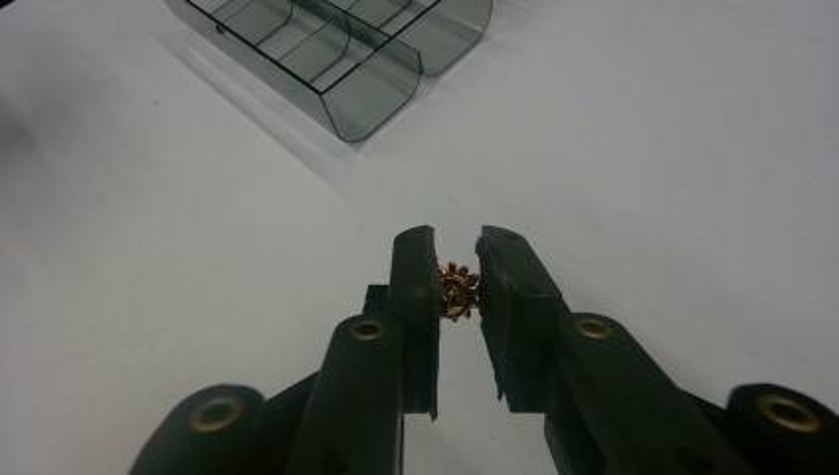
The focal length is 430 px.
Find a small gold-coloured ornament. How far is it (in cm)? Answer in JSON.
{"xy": [458, 282], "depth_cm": 10.2}
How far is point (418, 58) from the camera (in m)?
0.22
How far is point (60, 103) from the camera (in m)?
0.29
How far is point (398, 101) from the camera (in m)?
0.24
